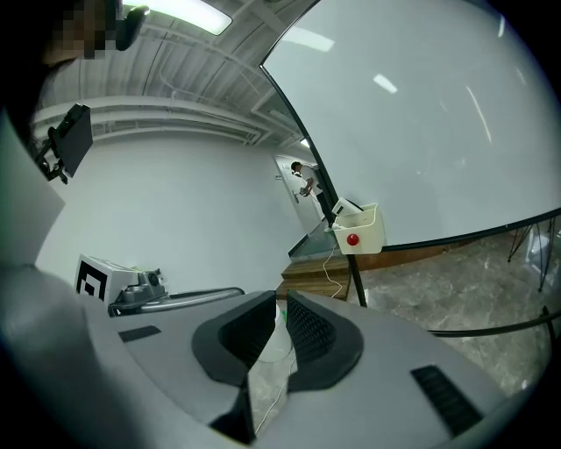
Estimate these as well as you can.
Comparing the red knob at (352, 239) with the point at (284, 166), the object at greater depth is the point at (284, 166).
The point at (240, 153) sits 6.7 feet from the camera.
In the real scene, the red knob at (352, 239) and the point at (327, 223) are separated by 10.5 feet, point to point.
